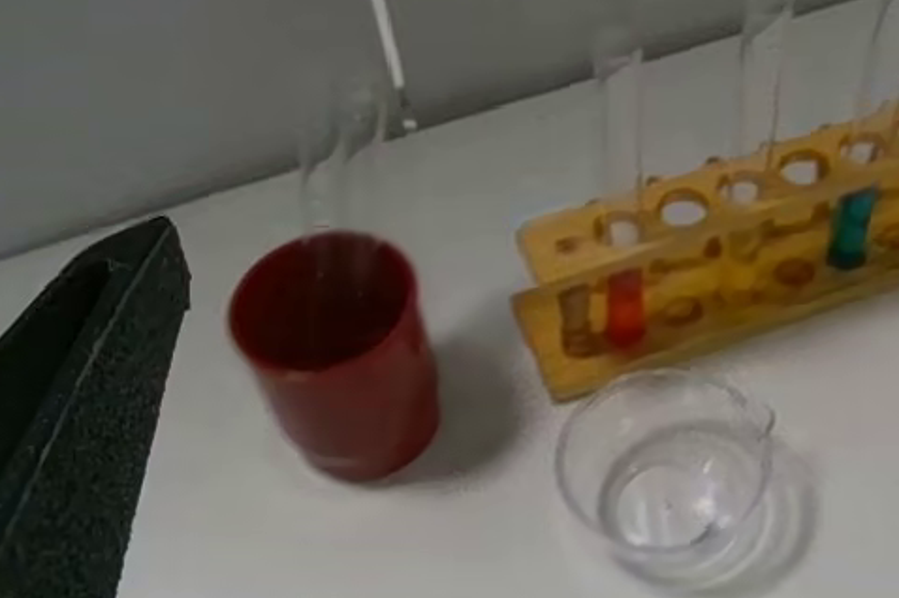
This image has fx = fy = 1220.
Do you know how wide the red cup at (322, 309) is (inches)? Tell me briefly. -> The real-world width of the red cup at (322, 309) is close to 2.8 inches.
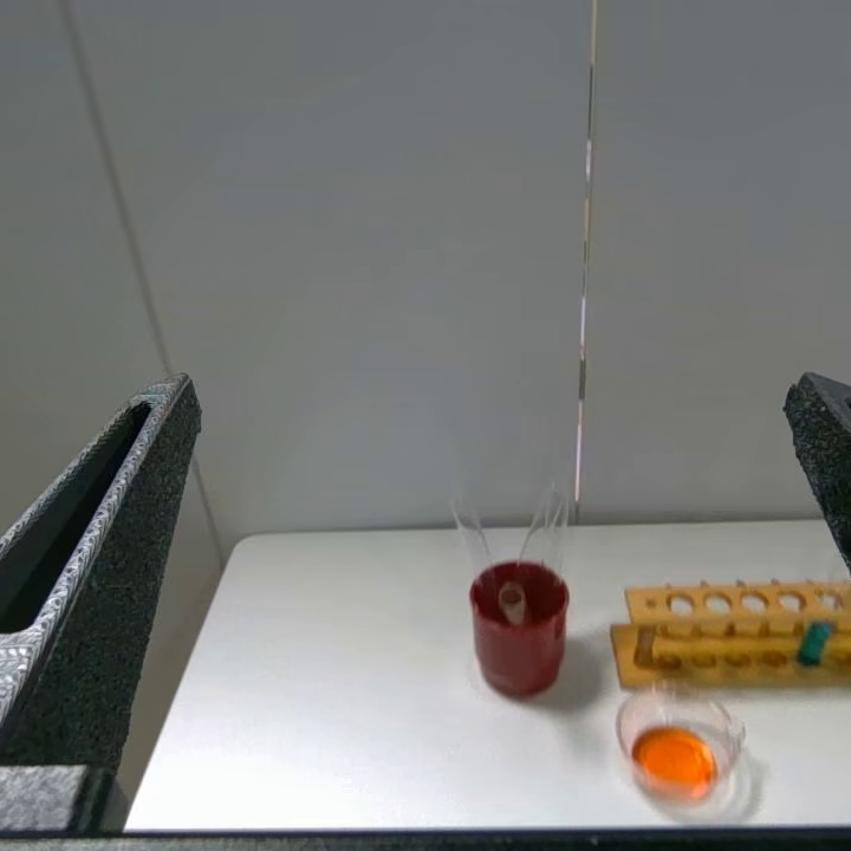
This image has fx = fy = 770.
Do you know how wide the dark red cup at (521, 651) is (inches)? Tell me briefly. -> The real-world width of the dark red cup at (521, 651) is close to 2.9 inches.
